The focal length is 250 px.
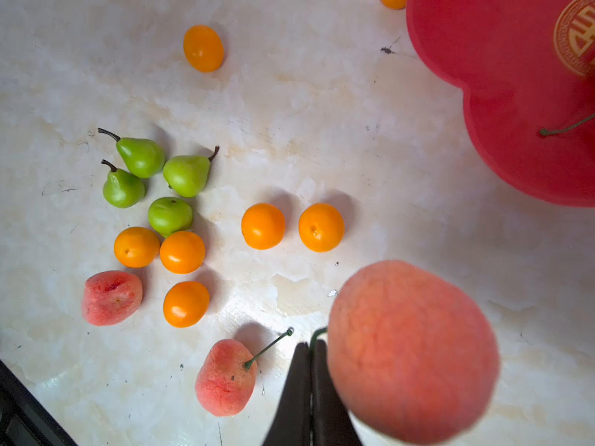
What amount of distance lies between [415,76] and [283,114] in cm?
10.6

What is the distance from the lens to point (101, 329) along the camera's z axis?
0.251 m

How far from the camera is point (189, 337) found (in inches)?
8.79

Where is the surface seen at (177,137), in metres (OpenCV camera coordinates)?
(-0.111, -0.075, 0.237)

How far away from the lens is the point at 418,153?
0.176 metres

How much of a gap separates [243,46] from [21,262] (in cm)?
31.7

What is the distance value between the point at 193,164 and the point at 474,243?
0.216 metres

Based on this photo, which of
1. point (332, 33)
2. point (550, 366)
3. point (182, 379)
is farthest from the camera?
point (182, 379)

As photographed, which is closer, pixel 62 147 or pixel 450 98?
pixel 450 98

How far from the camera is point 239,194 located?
0.216 m

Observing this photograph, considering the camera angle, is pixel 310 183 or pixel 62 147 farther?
pixel 62 147

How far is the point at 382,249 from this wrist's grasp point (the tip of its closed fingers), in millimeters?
106

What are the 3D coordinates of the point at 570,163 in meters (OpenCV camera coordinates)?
(0.154, -0.031, 0.130)

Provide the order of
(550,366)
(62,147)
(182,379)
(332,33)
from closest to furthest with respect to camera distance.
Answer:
(550,366) → (332,33) → (182,379) → (62,147)

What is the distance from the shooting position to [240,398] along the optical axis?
174mm

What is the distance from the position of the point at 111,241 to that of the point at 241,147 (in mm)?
156

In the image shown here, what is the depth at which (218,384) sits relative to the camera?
0.554 feet

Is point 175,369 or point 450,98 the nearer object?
point 450,98

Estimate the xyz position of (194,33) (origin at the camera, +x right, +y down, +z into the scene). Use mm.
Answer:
(-83, -144, 202)

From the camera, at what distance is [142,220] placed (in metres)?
0.243

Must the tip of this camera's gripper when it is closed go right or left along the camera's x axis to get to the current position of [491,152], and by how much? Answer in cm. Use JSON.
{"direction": "right", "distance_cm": 9.5}

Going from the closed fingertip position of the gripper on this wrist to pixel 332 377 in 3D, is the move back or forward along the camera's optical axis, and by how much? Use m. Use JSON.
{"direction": "back", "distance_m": 0.027}

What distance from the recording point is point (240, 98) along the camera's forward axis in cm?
22.0

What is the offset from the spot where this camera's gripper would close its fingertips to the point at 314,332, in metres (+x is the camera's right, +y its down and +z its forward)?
(0.009, 0.029, 0.093)

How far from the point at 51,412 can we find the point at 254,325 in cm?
23.1

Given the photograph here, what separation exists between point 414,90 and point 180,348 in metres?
0.272

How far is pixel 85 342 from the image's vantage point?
256 millimetres
